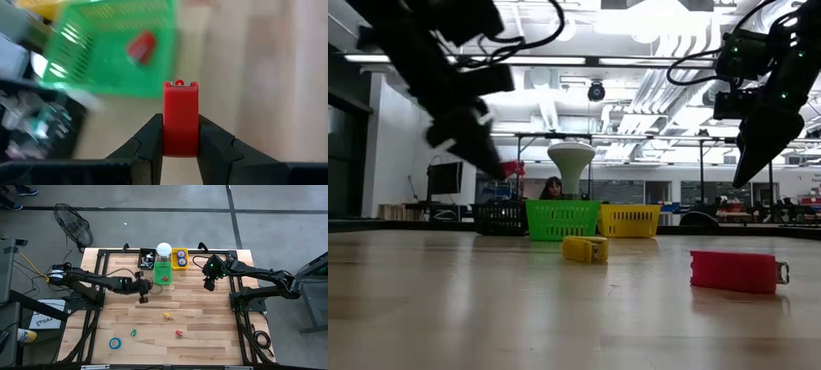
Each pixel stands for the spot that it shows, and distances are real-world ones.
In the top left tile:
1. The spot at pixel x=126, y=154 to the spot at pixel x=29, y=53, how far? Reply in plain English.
Measured in 3D, the distance from the spot at pixel x=126, y=154 to the spot at pixel x=29, y=53 is 0.327 m.
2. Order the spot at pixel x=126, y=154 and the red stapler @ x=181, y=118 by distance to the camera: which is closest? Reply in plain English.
Out of the spot at pixel x=126, y=154 and the red stapler @ x=181, y=118, closest to the camera is the spot at pixel x=126, y=154.
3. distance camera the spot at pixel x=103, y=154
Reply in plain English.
From the lens, the spot at pixel x=103, y=154 is about 0.224 m away.
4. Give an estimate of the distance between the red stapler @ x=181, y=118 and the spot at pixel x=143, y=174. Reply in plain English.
From the red stapler @ x=181, y=118 to the spot at pixel x=143, y=174 it is 0.039 m.
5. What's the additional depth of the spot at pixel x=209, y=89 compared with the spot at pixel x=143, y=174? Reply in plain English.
Taking the spot at pixel x=143, y=174 as the reference, the spot at pixel x=209, y=89 is farther away by 0.150 m.
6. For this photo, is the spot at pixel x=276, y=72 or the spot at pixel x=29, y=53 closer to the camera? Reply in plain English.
Comparing the spot at pixel x=276, y=72 with the spot at pixel x=29, y=53, the nearer to the camera is the spot at pixel x=276, y=72.
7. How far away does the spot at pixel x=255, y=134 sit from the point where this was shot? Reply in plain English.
The spot at pixel x=255, y=134 is at a depth of 0.173 m.
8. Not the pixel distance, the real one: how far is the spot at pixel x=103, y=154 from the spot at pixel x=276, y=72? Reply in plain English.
The actual distance between the spot at pixel x=103, y=154 and the spot at pixel x=276, y=72 is close to 0.214 m.
